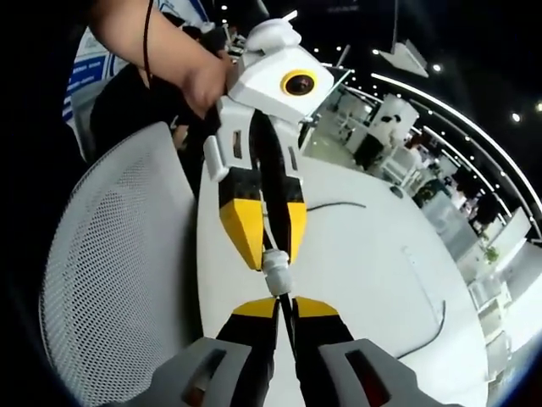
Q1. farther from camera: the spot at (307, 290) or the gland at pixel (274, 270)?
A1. spot at (307, 290)

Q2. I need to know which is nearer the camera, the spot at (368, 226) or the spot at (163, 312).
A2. spot at (163, 312)

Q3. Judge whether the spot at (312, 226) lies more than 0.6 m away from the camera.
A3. Nope

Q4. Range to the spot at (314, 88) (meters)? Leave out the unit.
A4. 0.119

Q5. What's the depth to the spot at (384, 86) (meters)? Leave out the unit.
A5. 3.493

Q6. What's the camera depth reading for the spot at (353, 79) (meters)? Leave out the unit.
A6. 3.920

